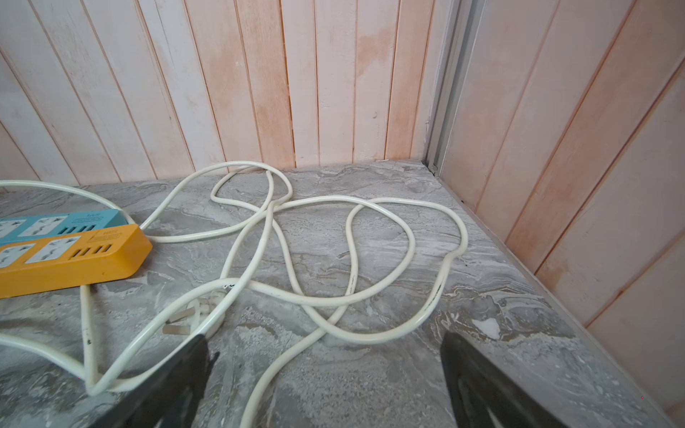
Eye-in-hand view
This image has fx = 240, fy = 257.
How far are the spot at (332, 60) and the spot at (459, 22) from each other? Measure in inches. 8.2 inches.
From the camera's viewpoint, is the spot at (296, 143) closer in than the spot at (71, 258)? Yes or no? No.
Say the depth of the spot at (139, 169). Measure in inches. 18.4 inches.
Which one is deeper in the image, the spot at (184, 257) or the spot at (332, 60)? The spot at (332, 60).
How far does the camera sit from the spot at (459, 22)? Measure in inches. 15.4 inches.
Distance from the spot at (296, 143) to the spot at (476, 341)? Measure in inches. 16.1 inches.
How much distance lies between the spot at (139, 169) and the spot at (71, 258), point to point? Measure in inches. 12.0 inches.
